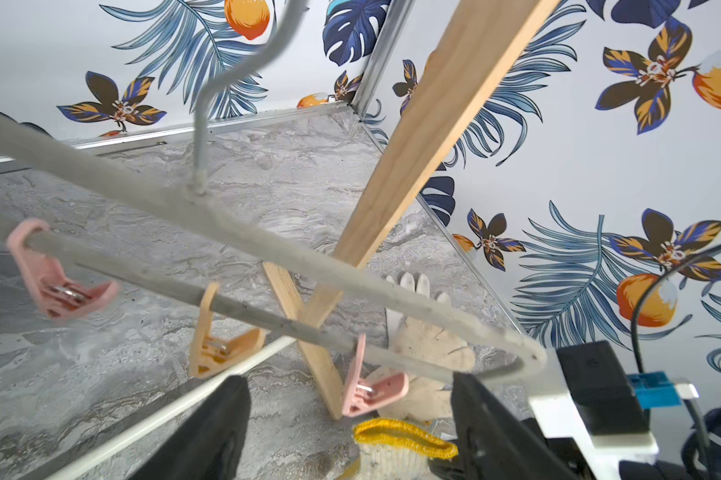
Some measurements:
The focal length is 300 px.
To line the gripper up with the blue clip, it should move 173 mm right and 70 mm down.
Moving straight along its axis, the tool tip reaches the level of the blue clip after 48 mm.
